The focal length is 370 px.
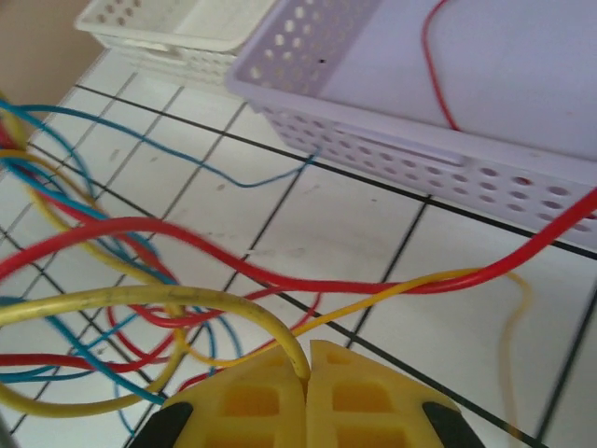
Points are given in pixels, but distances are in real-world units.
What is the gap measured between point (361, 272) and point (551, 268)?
105mm

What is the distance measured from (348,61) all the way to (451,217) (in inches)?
6.79

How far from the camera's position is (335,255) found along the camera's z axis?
249 mm

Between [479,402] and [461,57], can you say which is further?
[461,57]

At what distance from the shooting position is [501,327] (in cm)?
19.5

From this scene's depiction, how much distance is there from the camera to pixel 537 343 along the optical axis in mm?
186

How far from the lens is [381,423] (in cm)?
5.8

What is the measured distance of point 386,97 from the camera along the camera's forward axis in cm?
28.6

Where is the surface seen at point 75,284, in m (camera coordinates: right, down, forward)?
(-0.204, 0.051, 0.333)

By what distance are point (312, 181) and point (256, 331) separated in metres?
0.12

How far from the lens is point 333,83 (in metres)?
0.31

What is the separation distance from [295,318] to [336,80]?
20.2 cm

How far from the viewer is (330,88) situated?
0.31 m

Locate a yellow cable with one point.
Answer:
(141, 299)

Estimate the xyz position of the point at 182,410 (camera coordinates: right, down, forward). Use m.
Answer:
(-0.020, 0.031, 0.062)

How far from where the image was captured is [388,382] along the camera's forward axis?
2.75 inches

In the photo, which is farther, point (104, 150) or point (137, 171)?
point (104, 150)

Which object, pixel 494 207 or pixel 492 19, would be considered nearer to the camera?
pixel 494 207
